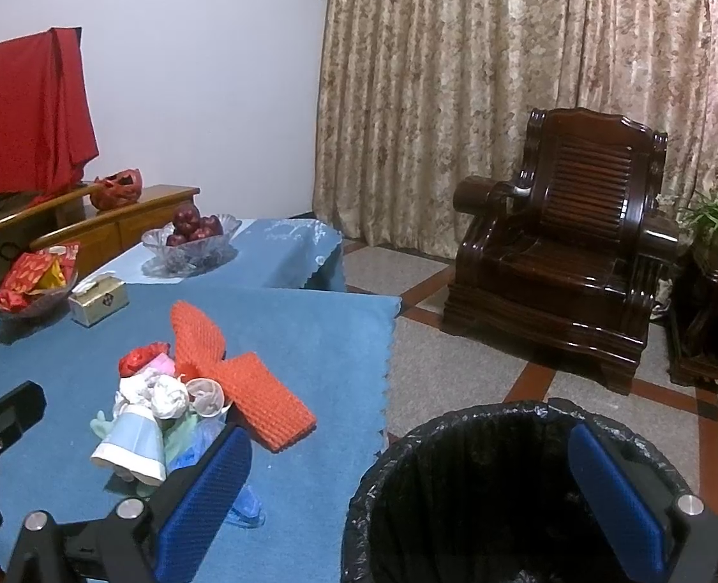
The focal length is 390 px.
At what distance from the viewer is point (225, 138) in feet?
7.081

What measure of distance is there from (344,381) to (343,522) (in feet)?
0.725

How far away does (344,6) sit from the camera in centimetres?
229.7

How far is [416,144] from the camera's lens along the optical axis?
2339 mm

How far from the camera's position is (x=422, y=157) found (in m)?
2.345

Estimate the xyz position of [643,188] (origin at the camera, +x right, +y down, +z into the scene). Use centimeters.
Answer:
(127.8, -49.9, 140.4)

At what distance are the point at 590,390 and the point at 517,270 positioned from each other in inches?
20.44

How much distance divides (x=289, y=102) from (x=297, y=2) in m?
0.771

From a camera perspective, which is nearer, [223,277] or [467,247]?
[223,277]

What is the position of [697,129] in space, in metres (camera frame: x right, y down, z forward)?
(1.586, -0.832, 1.236)

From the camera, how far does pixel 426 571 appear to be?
0.385 m

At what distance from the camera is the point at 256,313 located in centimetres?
68.8

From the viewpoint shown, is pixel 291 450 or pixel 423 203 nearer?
pixel 291 450

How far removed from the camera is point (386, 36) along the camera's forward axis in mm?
2172

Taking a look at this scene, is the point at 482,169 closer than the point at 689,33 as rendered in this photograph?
No

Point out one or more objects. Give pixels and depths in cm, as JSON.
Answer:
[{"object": "seemingly empty bin", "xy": [513, 547], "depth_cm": 42.2}]

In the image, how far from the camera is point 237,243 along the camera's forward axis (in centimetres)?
110.4

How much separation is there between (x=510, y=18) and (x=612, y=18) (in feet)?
1.886
